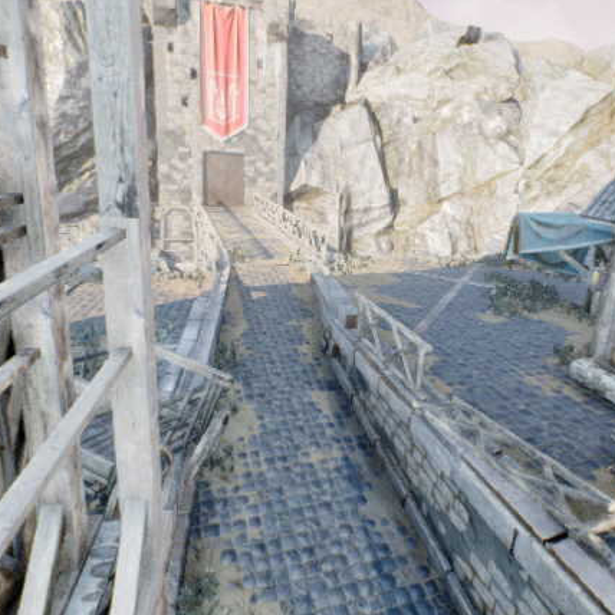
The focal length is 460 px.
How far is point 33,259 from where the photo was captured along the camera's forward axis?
3120 millimetres

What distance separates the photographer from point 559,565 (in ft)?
17.0

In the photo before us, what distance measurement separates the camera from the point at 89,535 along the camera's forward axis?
4282 millimetres

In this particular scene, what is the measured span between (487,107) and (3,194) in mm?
34265

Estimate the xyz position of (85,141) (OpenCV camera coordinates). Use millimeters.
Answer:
(-14695, -11193, 30807)

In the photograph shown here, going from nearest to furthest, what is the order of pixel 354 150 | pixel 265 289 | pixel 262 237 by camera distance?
pixel 265 289, pixel 262 237, pixel 354 150

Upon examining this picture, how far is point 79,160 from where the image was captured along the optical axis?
31402 millimetres

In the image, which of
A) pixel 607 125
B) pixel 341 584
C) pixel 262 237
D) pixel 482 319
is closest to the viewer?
pixel 341 584

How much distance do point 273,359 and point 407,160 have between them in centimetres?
2695

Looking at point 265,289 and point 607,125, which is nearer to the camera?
point 265,289

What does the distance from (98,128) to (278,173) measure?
108ft

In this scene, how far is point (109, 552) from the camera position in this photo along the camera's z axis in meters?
4.20

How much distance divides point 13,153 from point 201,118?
32.1 meters

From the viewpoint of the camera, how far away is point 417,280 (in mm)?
16840

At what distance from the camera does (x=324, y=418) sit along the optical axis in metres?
10.7

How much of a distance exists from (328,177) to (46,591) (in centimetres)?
3430

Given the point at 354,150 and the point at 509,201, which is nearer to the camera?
the point at 509,201

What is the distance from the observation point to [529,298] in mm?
14709

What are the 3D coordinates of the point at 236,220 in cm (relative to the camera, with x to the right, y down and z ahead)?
(-429, -547, 2824)

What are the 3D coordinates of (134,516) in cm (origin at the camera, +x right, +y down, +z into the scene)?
(-131, 158, 376)

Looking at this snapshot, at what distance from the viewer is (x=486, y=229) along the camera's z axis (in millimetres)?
29069

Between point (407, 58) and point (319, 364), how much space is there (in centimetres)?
3261

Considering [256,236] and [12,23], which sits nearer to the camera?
[12,23]
